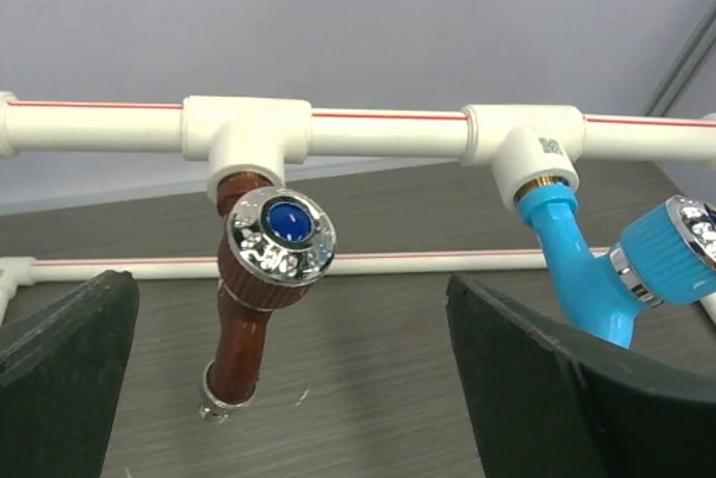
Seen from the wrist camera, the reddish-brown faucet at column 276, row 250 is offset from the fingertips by 0.5 cm to the left.
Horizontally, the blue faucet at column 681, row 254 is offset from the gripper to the right.
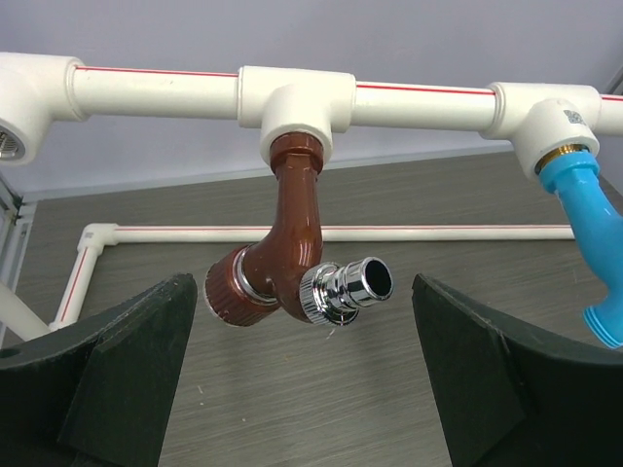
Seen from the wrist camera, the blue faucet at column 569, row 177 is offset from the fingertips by 13.9 cm to the right.
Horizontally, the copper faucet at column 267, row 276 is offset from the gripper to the left.
